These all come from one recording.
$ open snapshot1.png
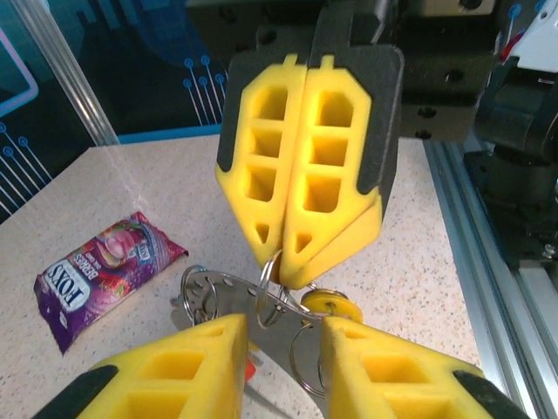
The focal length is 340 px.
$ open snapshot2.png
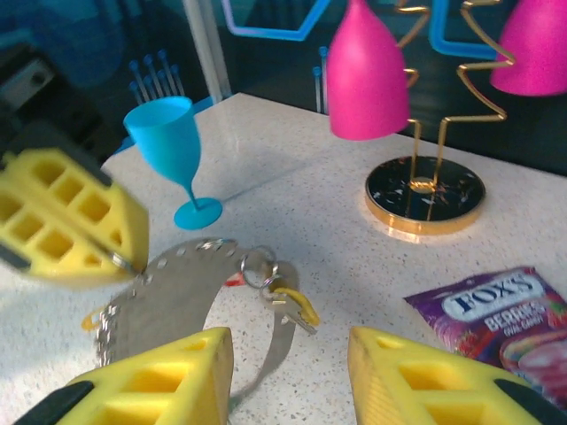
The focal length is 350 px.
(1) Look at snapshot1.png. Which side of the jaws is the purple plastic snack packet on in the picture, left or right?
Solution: Left
